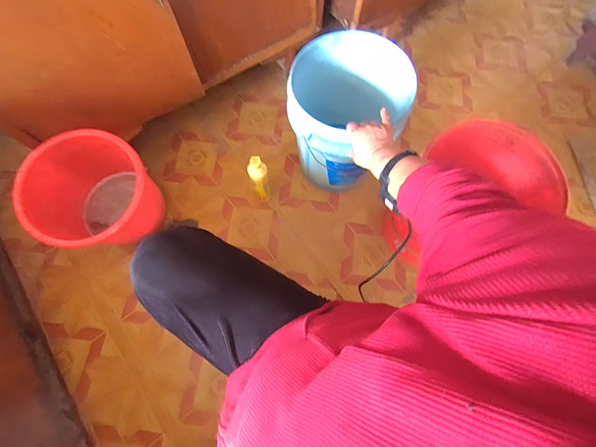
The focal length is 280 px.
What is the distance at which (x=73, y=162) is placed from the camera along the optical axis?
0.79m

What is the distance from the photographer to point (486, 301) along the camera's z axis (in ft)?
0.56

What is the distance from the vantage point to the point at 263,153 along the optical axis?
1.09 m

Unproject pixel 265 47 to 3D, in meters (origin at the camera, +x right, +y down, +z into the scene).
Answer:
(-0.110, -0.603, 0.962)

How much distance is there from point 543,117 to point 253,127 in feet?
4.09

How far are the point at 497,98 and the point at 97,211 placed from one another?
1597 millimetres

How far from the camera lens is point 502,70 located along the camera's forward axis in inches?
46.85

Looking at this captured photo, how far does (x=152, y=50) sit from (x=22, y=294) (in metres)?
0.86

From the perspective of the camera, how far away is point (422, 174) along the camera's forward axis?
0.40m

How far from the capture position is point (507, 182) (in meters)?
0.72

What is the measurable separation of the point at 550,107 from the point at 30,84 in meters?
1.77

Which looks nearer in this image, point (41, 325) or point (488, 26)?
point (41, 325)

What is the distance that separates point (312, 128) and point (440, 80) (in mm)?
820

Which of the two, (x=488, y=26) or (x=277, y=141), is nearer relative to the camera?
(x=277, y=141)

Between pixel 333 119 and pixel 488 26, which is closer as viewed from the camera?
pixel 333 119

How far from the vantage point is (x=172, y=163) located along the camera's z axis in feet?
3.47

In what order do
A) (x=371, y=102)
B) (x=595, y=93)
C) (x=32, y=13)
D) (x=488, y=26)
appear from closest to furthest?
1. (x=32, y=13)
2. (x=371, y=102)
3. (x=595, y=93)
4. (x=488, y=26)

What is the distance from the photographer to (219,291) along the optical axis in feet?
1.46

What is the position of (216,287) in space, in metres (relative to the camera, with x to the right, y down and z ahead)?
(-0.128, 0.101, 0.443)

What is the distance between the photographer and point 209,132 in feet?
3.59

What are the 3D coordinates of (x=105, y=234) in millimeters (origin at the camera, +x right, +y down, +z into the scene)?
(-495, 28, 723)

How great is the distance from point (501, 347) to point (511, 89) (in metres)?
1.46

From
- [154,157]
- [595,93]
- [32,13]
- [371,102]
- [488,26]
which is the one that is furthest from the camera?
[488,26]
